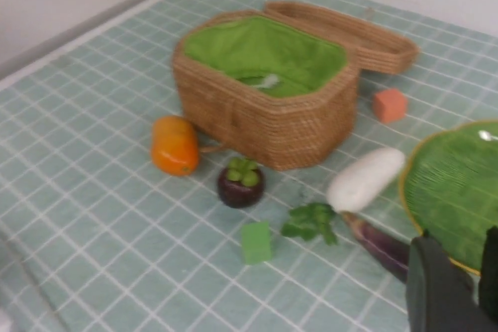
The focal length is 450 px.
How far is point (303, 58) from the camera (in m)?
0.69
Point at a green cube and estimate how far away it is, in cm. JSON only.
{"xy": [256, 233], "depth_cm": 53.2}
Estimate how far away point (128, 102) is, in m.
0.79
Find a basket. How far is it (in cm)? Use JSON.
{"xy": [386, 51], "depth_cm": 73.8}
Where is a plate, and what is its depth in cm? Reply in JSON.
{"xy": [497, 173], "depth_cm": 60.2}
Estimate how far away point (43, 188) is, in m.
0.66
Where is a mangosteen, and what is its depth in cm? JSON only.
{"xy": [241, 178], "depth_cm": 56.7}
